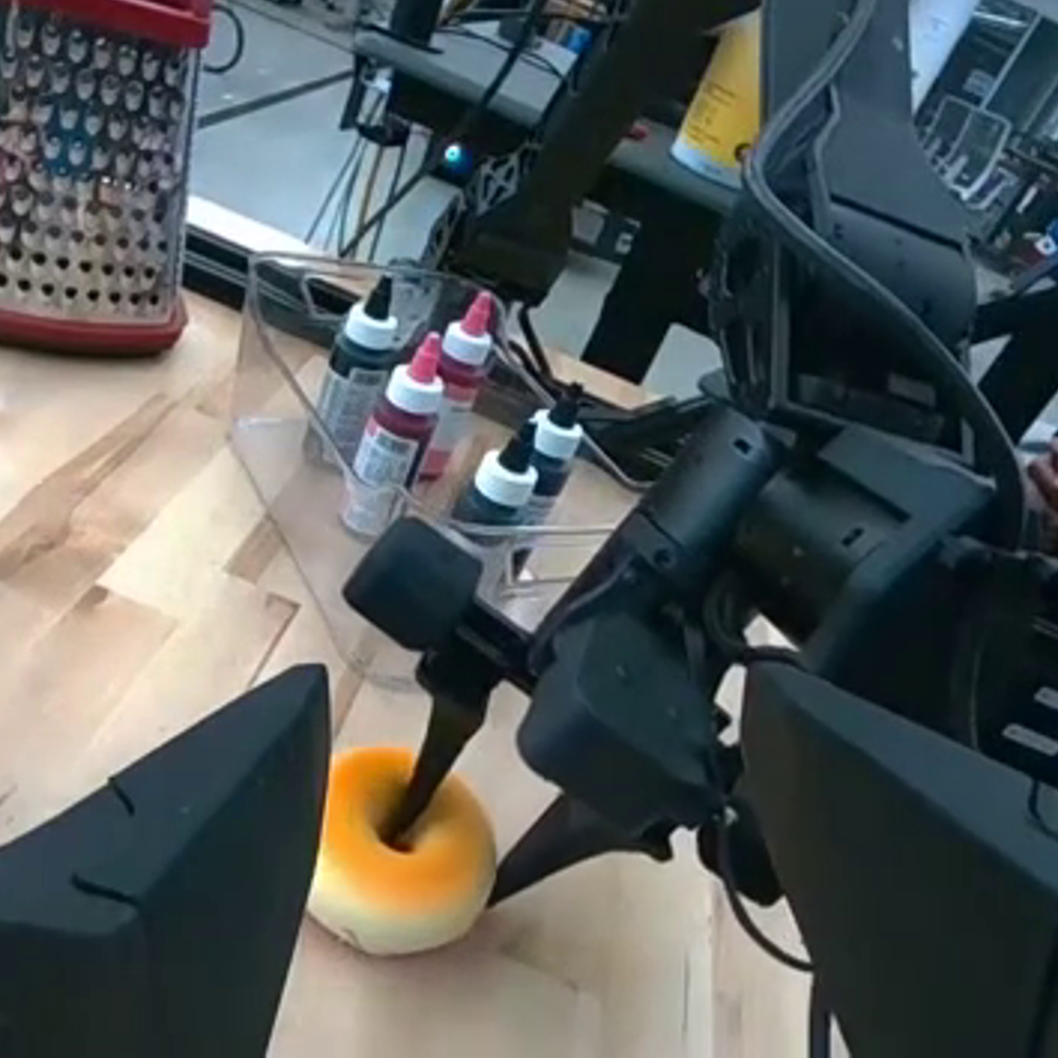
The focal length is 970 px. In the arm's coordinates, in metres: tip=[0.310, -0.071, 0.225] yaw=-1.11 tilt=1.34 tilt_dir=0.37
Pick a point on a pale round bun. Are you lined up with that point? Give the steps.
Pale round bun: pixel (398, 898)
Spot straight below the gripper: below the image
Gap right in the image ≈ 0.048 m
Gap up in the image ≈ 0.130 m
Image right, in the arm's axes = (cos(yaw), sin(yaw)) = (cos(-1.11), sin(-1.11)) = (0.445, -0.896)
Image up, in the arm's axes = (-sin(yaw), cos(yaw)) = (0.896, 0.445)
Move = gap right × image right + gap up × image up = 0.048 × (0.445, -0.896) + 0.130 × (0.896, 0.445) = (0.138, 0.015) m
New position = tip + move = (0.310, -0.071) + (0.138, 0.015) = (0.448, -0.056) m
Distance to move = √(0.138² + 0.015²) = 0.139 m
Lined up (within 0.02 m)? 0.139 ≥ 0.02, so no
